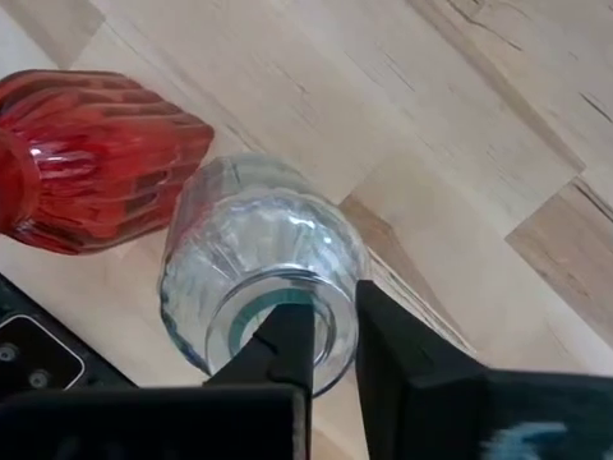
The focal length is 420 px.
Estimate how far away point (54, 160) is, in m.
0.10
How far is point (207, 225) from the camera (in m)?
0.11
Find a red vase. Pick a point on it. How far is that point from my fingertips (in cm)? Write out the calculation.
Where the fingertips would meet: pixel (330, 301), depth ≈ 10.9 cm
Red vase: pixel (61, 166), depth ≈ 10.6 cm
Ahead = object depth - fingertip depth = 10.6 - 10.9 = -0.3 cm
Right of the fingertips ≈ -6.9 cm
Down from the fingertips ≈ -3.5 cm
Distance = √(ahead² + right² + down²) = √((-0.3)² + (-6.9)² + (-3.5)²) = 7.7 cm
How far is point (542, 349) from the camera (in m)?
0.20
